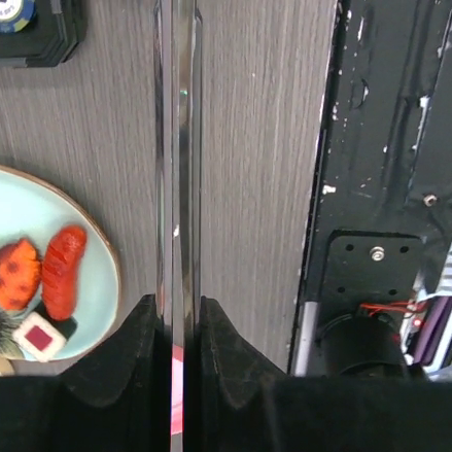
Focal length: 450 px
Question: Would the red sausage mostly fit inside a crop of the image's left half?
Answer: yes

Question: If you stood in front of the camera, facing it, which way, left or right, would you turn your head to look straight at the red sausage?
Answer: right

